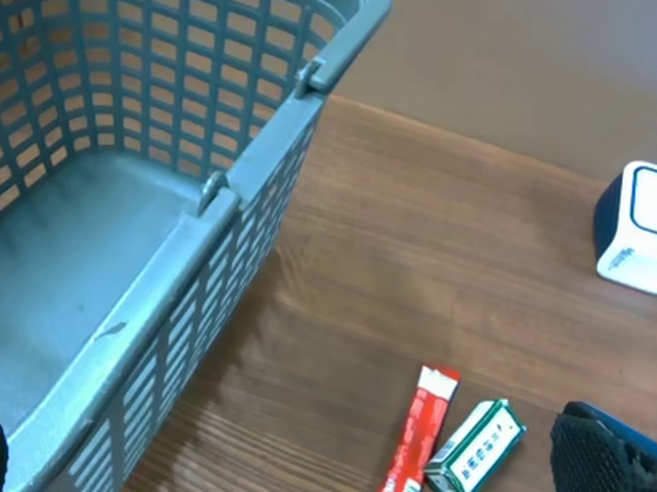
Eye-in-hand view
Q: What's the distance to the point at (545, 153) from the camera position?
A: 75.3 centimetres.
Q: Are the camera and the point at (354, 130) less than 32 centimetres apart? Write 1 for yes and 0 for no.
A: 0
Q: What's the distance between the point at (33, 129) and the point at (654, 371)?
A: 64.3 centimetres.
